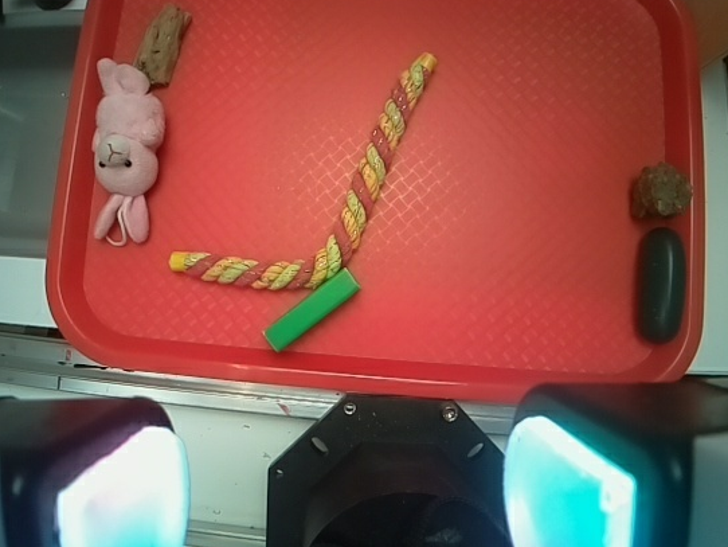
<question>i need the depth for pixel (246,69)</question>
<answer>30.3 cm.</answer>
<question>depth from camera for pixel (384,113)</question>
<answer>29.8 cm.</answer>
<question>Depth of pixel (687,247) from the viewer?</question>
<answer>28.8 cm.</answer>
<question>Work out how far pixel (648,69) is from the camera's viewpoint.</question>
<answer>31.5 cm.</answer>
